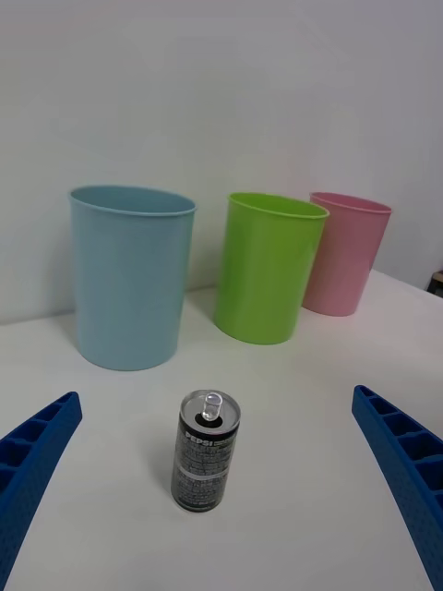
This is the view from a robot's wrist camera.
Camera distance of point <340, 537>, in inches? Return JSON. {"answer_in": 12.5}
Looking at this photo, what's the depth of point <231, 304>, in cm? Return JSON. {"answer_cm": 60.5}
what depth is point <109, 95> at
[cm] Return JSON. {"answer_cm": 50.8}
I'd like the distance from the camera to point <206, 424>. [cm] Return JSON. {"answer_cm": 29.6}
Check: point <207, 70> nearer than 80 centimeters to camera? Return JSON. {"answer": true}
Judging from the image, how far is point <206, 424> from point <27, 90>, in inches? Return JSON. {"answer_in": 18.2}
